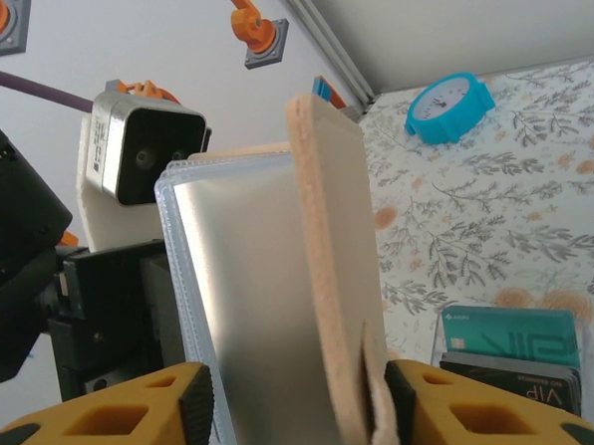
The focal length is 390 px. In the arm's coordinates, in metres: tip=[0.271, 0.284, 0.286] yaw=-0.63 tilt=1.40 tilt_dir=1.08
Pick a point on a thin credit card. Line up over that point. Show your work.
Thin credit card: at (524, 333)
Where the gripper would land: (302, 383)
Gap right in the picture ≈ 0.037 m
Gap up in the picture ≈ 0.121 m
Picture right, in the arm's axes = (cos(yaw), sin(yaw)) = (cos(-0.63), sin(-0.63)) = (0.808, -0.589)
Picture up, in the arm's axes = (-sin(yaw), cos(yaw)) = (0.589, 0.808)
Move = gap right × picture right + gap up × picture up = 0.037 × (0.808, -0.589) + 0.121 × (0.589, 0.808) = (0.101, 0.076) m
Target = tip + move = (0.271, 0.284) + (0.101, 0.076) = (0.372, 0.360) m
Length of the move = √(0.101² + 0.076²) = 0.126 m
Already lined up (within 0.02 m)? 0.126 ≥ 0.02, so no
